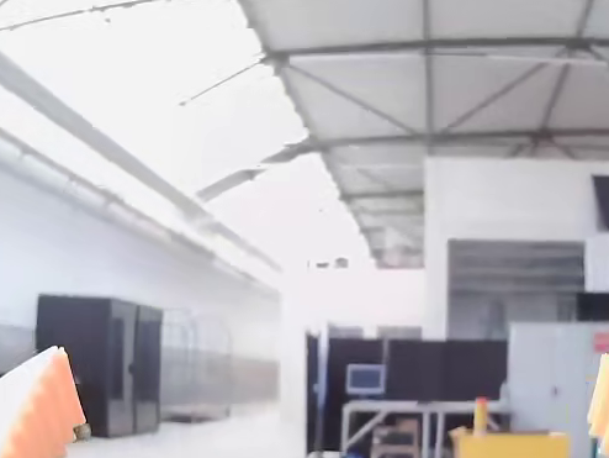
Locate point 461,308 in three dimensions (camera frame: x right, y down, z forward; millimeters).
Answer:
(1586, 793, 6726)

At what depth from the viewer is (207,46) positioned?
5564mm

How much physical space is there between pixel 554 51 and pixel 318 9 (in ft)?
6.474

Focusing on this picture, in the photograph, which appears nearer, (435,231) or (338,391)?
(338,391)

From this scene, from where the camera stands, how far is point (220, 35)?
17.669 feet

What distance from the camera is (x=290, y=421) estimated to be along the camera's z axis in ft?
25.669

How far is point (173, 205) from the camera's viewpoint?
845.5 cm

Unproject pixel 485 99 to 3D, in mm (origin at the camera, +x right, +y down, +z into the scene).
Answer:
(1737, -1270, 6320)

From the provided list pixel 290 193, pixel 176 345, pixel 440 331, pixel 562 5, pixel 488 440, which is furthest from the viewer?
pixel 290 193

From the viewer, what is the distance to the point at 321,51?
5.707 m

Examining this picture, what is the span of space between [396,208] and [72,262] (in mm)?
4234

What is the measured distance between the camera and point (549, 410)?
5.632 m

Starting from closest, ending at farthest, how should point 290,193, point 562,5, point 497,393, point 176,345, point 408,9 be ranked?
point 562,5 → point 408,9 → point 497,393 → point 176,345 → point 290,193

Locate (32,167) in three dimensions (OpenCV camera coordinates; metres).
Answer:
(-2.679, -0.626, 6.145)

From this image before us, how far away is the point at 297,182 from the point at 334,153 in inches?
46.82

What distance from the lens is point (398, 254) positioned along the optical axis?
8685 millimetres

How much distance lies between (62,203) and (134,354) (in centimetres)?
175.7

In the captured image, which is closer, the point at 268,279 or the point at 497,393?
the point at 497,393

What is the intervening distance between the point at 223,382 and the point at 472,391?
12.122ft

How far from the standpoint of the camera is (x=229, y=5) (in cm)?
490.4

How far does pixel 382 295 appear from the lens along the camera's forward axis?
7.741 metres

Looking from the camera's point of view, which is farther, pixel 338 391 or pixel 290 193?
pixel 290 193

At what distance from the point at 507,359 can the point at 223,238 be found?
14.477 feet
